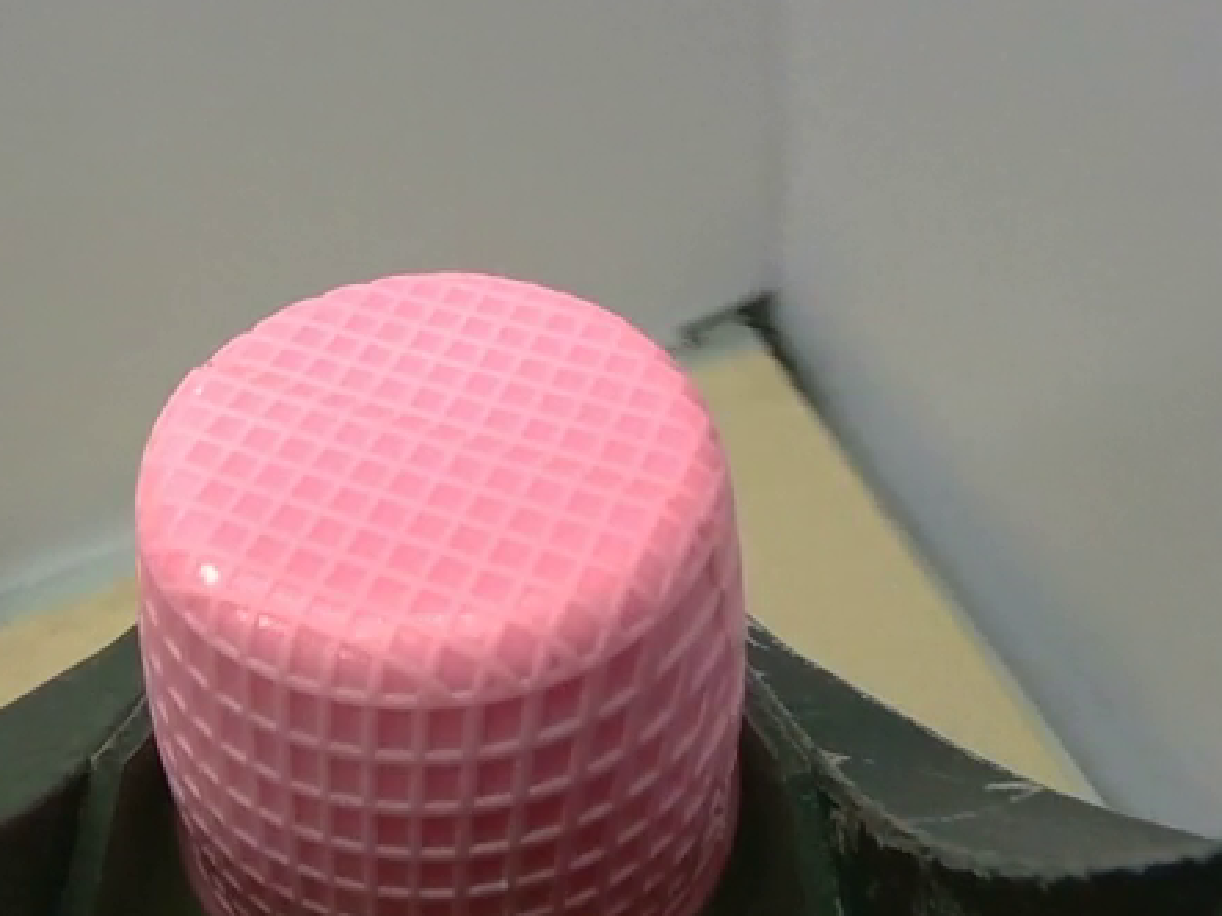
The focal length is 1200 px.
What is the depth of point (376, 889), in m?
0.076
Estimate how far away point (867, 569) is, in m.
0.586
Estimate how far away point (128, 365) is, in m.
0.618
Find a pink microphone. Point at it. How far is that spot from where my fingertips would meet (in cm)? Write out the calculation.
Where the fingertips would meet: at (451, 646), depth ~ 14.8 cm
Pink microphone: at (439, 580), depth ~ 7.0 cm
Ahead = object depth - fingertip depth = 7.0 - 14.8 = -7.8 cm
Right of the fingertips ~ 0.0 cm
Down from the fingertips ~ -1.8 cm
Total distance = sqrt(ahead**2 + right**2 + down**2) = sqrt((-7.8)**2 + 0.0**2 + (-1.8)**2) = 8.0 cm
